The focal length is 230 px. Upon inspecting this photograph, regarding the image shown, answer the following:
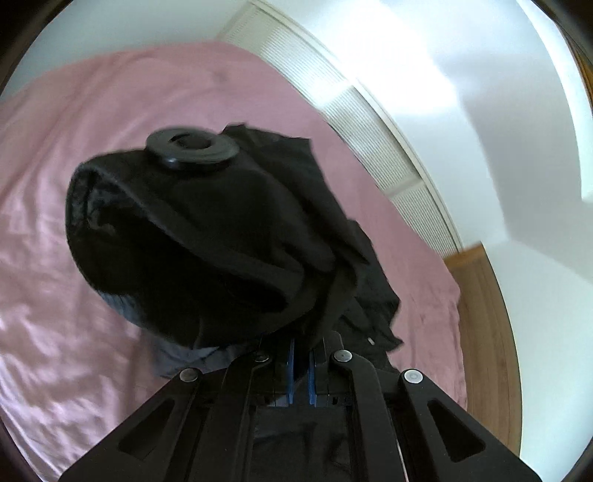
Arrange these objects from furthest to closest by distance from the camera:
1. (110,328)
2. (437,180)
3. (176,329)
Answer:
(437,180) > (110,328) > (176,329)

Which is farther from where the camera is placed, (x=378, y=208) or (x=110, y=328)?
(x=378, y=208)

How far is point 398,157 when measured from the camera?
1.240m

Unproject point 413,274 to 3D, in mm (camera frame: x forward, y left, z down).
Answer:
(1036, -558, 113)

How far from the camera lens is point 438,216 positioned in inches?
56.23

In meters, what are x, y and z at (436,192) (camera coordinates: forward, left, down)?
(1.312, -0.909, -0.397)

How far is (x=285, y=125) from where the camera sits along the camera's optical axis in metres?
0.723

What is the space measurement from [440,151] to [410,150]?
19.3 centimetres

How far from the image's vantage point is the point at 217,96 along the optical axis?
50.4cm

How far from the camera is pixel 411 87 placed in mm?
894

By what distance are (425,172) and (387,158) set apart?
263 mm

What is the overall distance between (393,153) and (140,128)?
133.1 centimetres

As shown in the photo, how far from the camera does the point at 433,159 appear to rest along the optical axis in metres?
1.164

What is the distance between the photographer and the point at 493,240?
1359 mm

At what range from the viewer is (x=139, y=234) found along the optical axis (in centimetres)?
6.8

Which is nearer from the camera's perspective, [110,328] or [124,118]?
[110,328]

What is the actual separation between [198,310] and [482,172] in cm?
164.4
